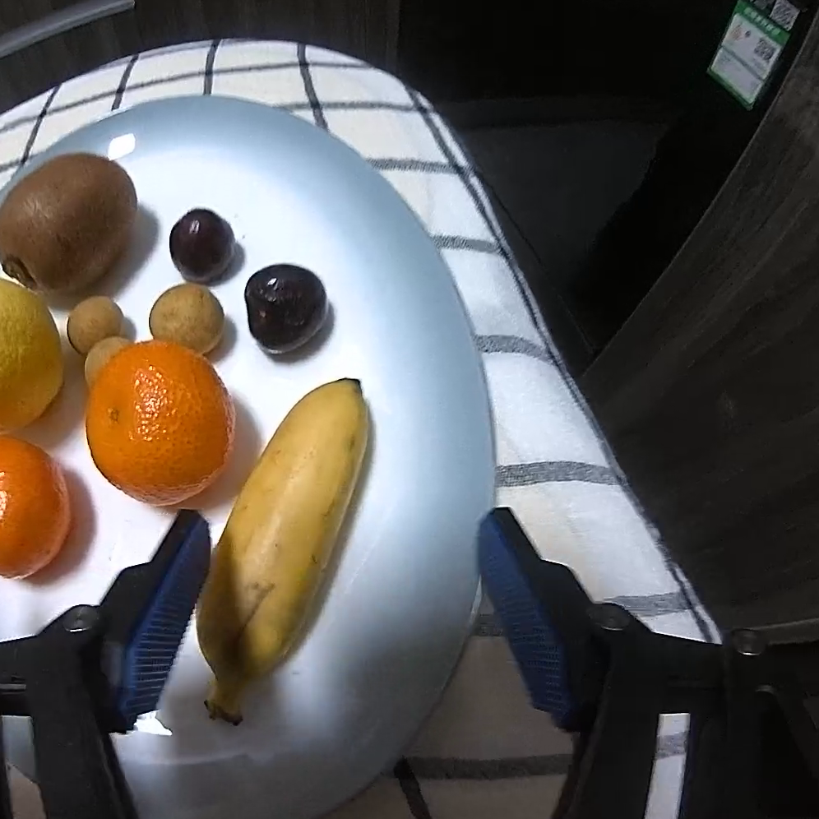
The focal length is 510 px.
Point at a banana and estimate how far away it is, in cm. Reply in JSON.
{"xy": [283, 528], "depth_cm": 13.0}
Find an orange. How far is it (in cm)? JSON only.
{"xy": [159, 420], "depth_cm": 13.0}
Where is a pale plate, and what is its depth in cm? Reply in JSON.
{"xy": [346, 702], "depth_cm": 12.3}
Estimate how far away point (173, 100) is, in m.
0.23
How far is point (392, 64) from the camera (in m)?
0.76
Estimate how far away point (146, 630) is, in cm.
7.2
